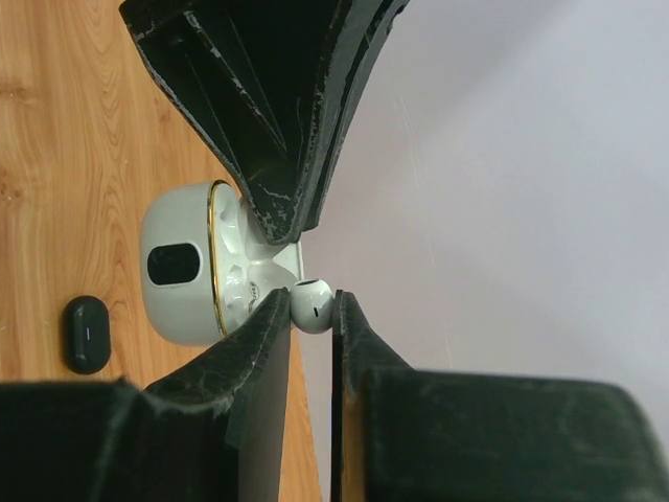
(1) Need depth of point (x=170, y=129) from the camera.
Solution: Somewhere near 54.6 cm.
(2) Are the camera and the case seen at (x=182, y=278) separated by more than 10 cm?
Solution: yes
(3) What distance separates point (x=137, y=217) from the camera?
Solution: 47.1 cm, roughly.
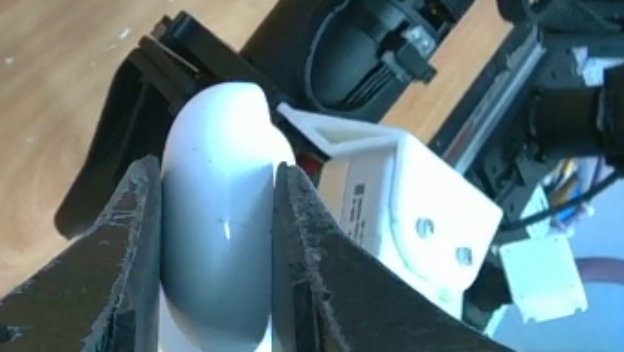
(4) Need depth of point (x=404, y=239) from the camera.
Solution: Somewhere near 20.3 cm.
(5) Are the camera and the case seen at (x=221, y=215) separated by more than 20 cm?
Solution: no
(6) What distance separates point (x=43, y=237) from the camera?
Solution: 38.5 cm, roughly.
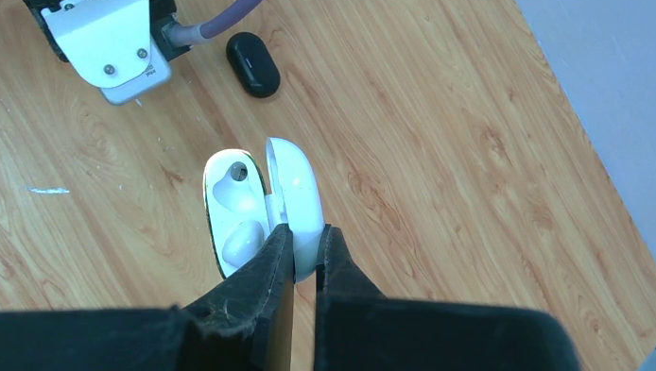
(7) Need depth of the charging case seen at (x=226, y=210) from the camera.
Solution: Somewhere near 15.2 cm.
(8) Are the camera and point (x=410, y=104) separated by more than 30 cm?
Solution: yes
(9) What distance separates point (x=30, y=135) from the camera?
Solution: 33.0 cm, roughly.
